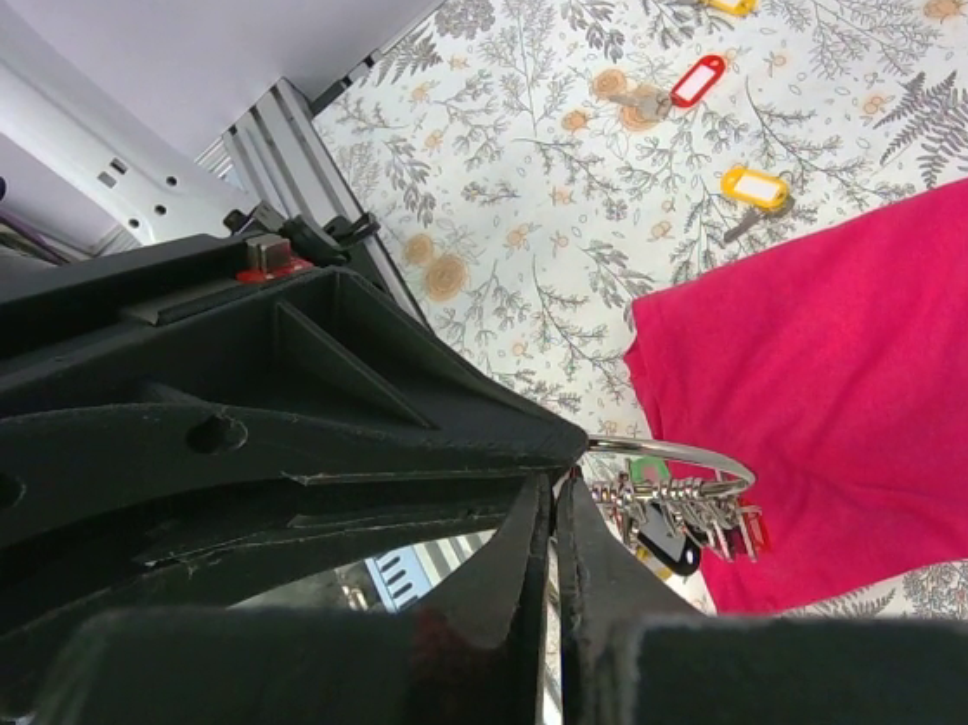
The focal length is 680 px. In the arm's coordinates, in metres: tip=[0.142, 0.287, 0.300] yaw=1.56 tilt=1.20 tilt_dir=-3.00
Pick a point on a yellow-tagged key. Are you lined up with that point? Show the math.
Yellow-tagged key: pixel (748, 186)
Where the gripper would land if lowered straight down: (737, 564)
Gap right in the image ≈ 0.025 m
Gap up in the image ≈ 0.255 m
Image right, in the arm's axes = (cos(yaw), sin(yaw)) = (cos(1.56), sin(1.56)) = (0.011, 1.000)
Image up, in the arm's axes = (-sin(yaw), cos(yaw)) = (-1.000, 0.011)
Move = gap right · image right + gap up · image up = 0.025 · (0.011, 1.000) + 0.255 · (-1.000, 0.011) = (-0.255, 0.028) m
Goal = tip + move = (0.142, 0.287) + (-0.255, 0.028) = (-0.113, 0.315) m
Distance to move = √((-0.255)² + 0.028²) = 0.257 m
Lined up (within 0.02 m)? 0.257 ≥ 0.02, so no
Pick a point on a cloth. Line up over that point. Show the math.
Cloth: pixel (903, 364)
Where the gripper would land if lowered straight down: (737, 564)
Gap right in the image ≈ 0.102 m
Gap up in the image ≈ 0.110 m
Image right, in the arm's axes = (cos(yaw), sin(yaw)) = (cos(1.56), sin(1.56)) = (0.011, 1.000)
Image up, in the arm's axes = (-sin(yaw), cos(yaw)) = (-1.000, 0.011)
Move = gap right · image right + gap up · image up = 0.102 · (0.011, 1.000) + 0.110 · (-1.000, 0.011) = (-0.109, 0.103) m
Goal = tip + move = (0.142, 0.287) + (-0.109, 0.103) = (0.033, 0.390) m
Distance to move = √((-0.109)² + 0.103²) = 0.150 m
Lined up already (within 0.02 m)? 0.150 ≥ 0.02, so no
